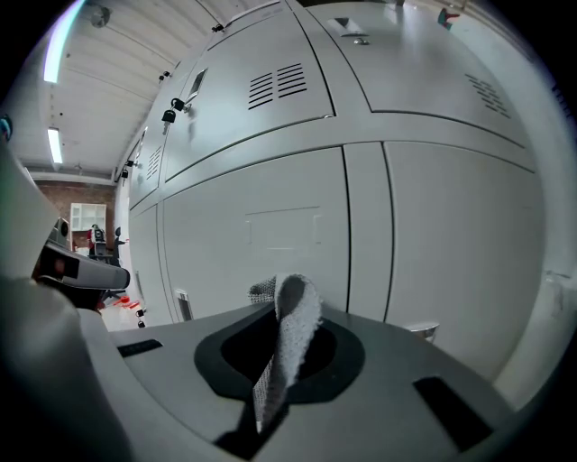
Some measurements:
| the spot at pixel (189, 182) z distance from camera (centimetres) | 15 |
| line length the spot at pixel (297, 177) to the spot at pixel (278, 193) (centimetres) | 2 |
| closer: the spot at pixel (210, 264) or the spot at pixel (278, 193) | spot at pixel (278, 193) |
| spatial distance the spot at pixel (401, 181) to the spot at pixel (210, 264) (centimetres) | 19 |
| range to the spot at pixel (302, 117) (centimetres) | 10 |
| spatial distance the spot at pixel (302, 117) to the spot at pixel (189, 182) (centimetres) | 15 |
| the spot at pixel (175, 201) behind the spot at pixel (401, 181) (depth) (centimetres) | 9 |
